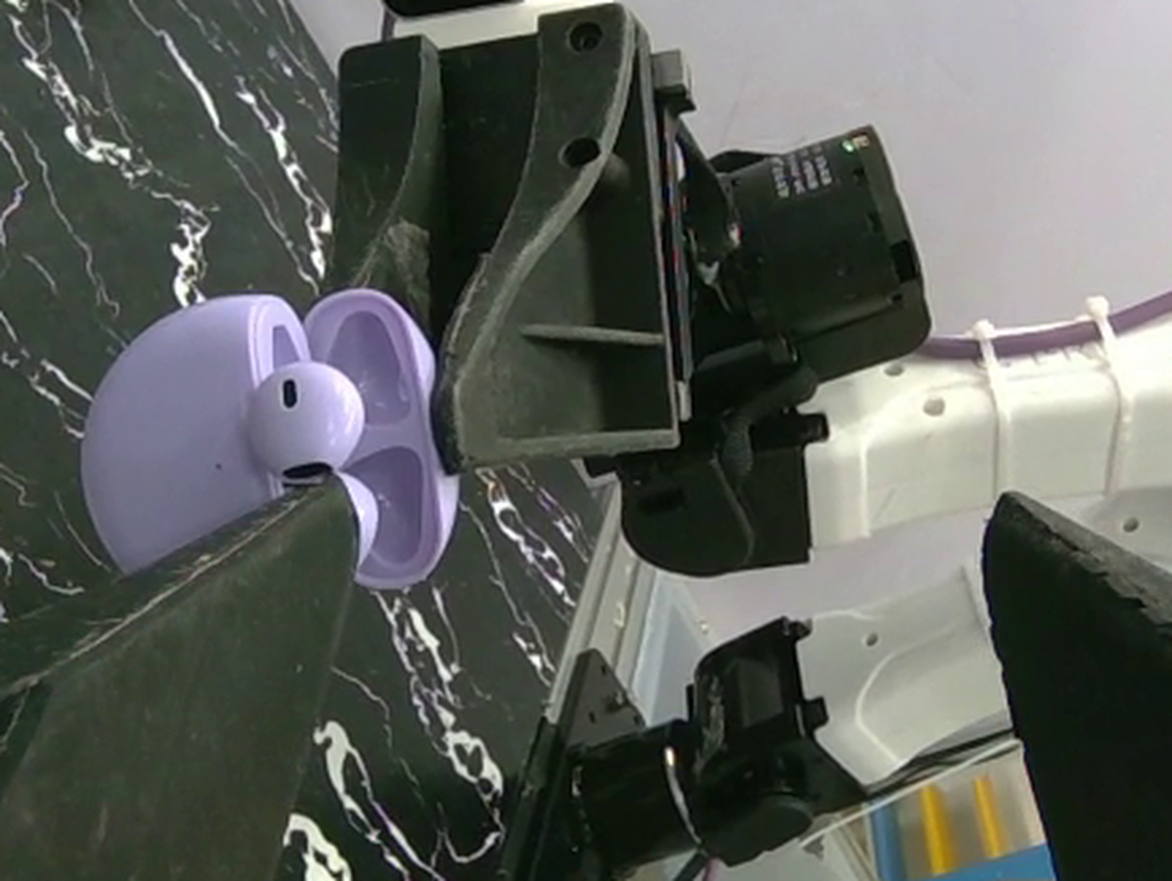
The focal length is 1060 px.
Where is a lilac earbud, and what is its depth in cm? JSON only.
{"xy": [306, 409], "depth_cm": 14.5}
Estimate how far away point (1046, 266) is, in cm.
68.1
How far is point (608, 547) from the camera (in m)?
0.718
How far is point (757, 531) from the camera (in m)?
0.363
